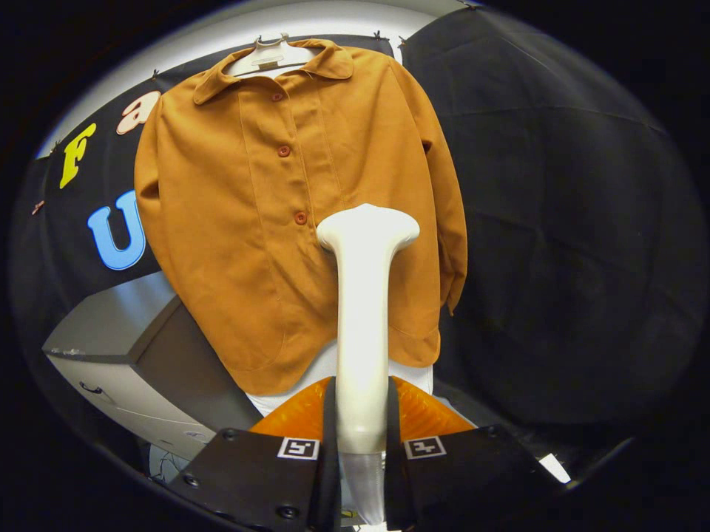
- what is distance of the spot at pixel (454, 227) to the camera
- About 0.350 m.
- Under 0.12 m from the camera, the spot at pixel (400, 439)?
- Yes.
